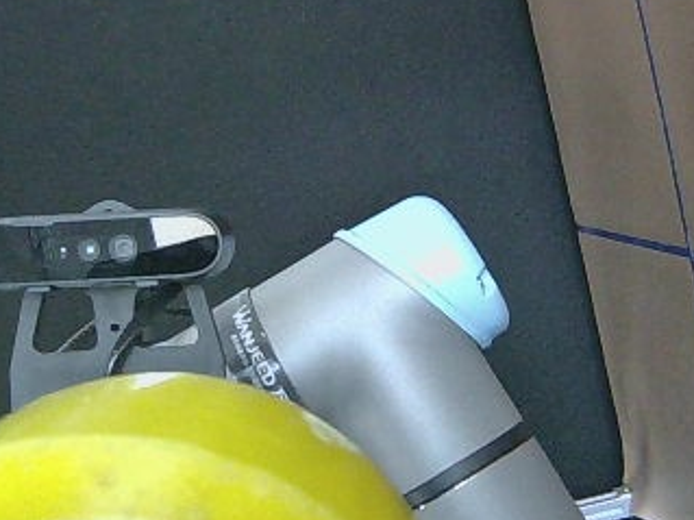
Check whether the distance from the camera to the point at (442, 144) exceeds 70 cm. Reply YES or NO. YES.
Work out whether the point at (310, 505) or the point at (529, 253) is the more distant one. The point at (529, 253).
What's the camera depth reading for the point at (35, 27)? Around 136 cm.
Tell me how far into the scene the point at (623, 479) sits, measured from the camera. Around 146 cm.
